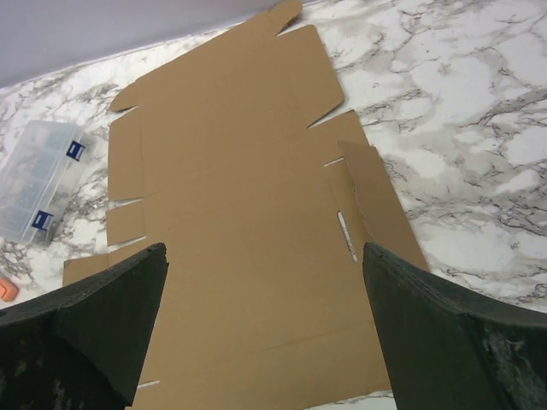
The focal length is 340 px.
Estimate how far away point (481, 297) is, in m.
0.09
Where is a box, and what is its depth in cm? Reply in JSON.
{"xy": [40, 174], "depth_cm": 51.6}
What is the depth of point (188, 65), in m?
0.55
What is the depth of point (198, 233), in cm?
43.1
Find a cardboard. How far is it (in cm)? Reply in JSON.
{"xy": [242, 184], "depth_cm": 43.3}
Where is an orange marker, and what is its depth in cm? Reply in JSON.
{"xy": [8, 290], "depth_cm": 50.2}
